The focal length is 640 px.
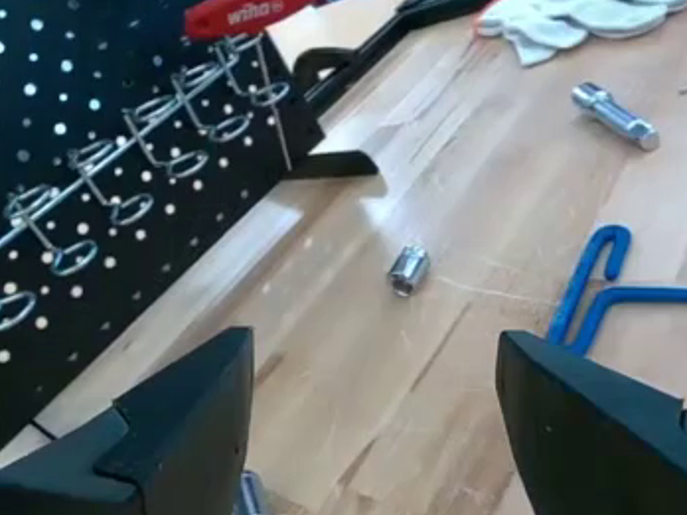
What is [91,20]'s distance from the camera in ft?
1.144

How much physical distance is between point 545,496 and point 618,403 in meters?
0.021

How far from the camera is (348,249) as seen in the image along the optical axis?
1.254 ft

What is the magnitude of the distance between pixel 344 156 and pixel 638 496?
1.302ft

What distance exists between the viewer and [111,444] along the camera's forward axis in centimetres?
6.5

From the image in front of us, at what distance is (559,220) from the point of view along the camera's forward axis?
312mm

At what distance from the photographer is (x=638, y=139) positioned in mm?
325

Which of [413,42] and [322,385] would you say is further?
[413,42]

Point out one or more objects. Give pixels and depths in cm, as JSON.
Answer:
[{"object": "blue-handled hex key", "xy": [609, 273], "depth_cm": 26.4}]

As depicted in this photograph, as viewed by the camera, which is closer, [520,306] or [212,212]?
[520,306]

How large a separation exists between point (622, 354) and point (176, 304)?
11.40 inches

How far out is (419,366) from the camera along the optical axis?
0.904 ft

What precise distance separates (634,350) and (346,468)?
0.377ft

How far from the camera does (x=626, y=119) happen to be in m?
0.334

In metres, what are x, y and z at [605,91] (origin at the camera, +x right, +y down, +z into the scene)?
(0.146, -0.093, 0.362)

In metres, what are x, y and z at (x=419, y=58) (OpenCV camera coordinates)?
(0.072, -0.191, 0.611)

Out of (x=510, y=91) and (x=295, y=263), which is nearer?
(x=295, y=263)

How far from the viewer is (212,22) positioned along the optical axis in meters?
0.370
